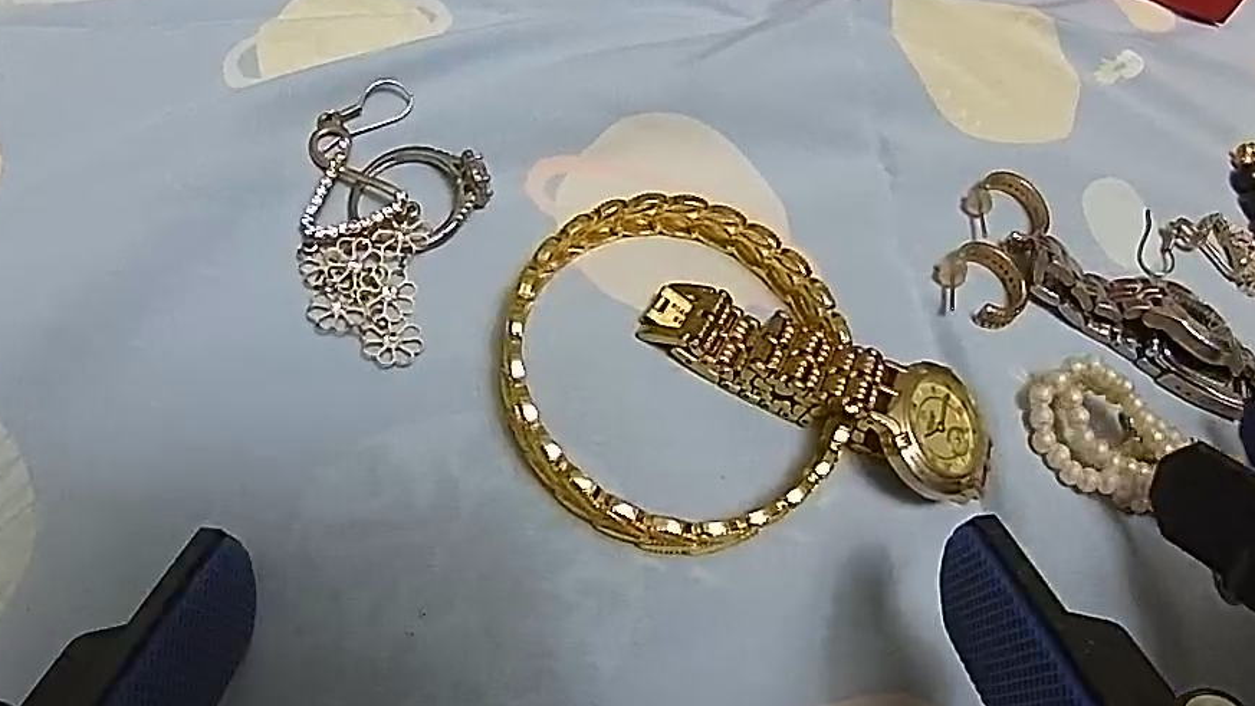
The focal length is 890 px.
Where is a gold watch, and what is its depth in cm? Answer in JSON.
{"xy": [915, 414], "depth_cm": 13.4}
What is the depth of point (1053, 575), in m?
0.131
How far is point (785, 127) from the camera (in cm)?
17.0
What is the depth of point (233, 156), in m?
0.147
